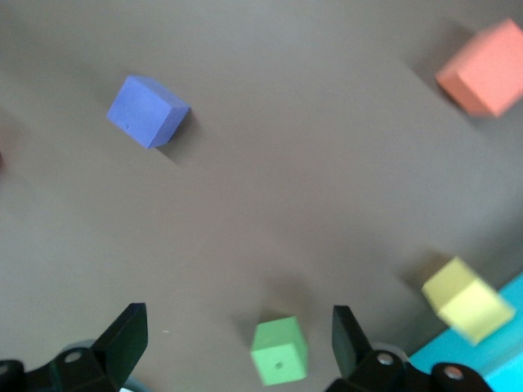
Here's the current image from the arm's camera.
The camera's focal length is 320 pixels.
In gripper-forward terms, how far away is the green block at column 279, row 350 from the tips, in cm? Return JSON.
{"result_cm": 24.4}
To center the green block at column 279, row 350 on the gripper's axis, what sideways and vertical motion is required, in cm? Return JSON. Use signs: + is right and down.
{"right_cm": 3.4, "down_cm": 17.8}
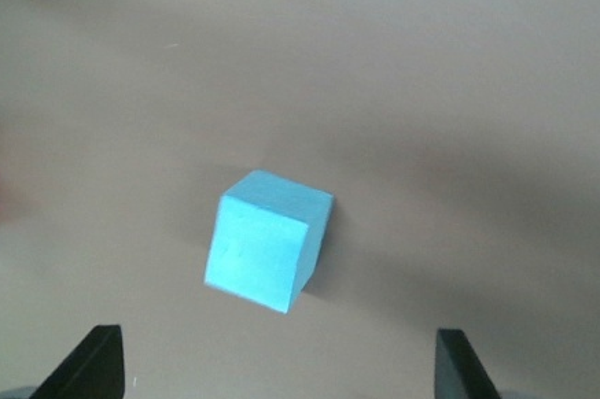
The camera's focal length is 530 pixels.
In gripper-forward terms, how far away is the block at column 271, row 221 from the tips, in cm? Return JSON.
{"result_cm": 16.0}
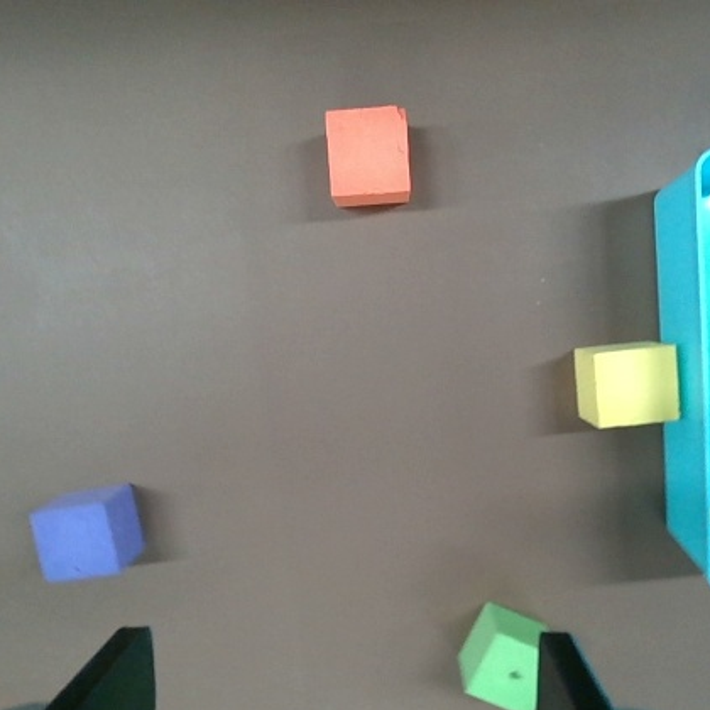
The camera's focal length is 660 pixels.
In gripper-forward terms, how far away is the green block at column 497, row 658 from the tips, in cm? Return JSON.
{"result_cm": 35.7}
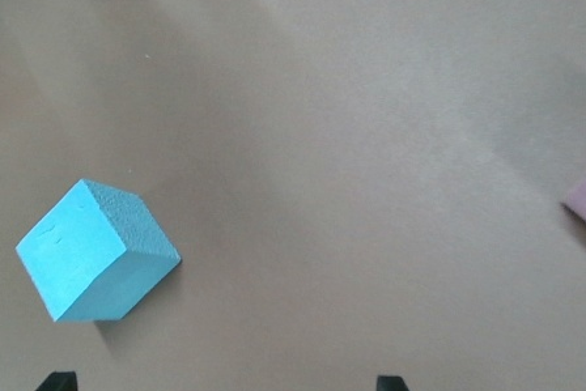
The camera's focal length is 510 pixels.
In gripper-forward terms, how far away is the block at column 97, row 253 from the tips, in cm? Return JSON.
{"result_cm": 12.6}
